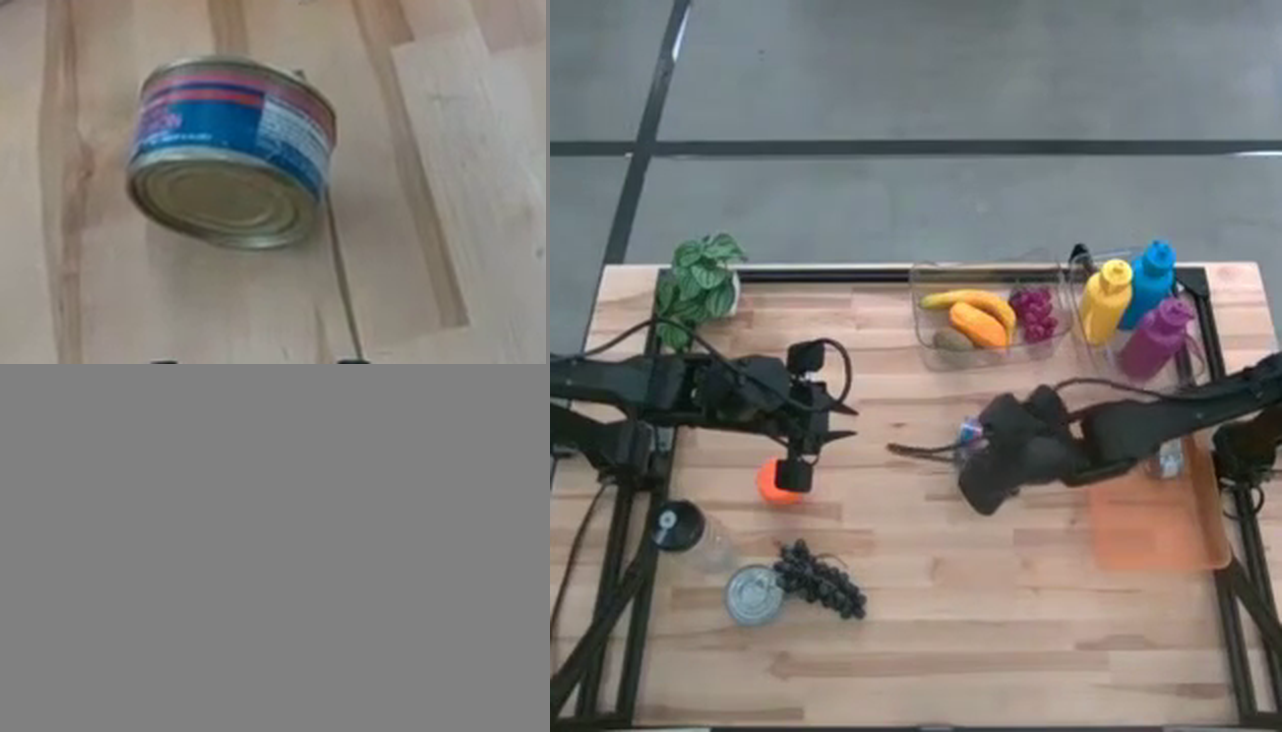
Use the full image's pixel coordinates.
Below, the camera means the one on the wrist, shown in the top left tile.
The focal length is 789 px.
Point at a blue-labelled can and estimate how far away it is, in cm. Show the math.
Pixel: (231, 154)
Edges: (135, 133), (328, 170)
Apparent span = sqrt((328 - 135)^2 + (170 - 133)^2) = 197 px
Real span: about 7.7 cm
Distance = focal length * real span / apparent span = 789 * 7.7 / 197 = 30.8 cm
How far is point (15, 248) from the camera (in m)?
0.395
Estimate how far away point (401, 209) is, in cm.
34.4
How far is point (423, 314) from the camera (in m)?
0.317
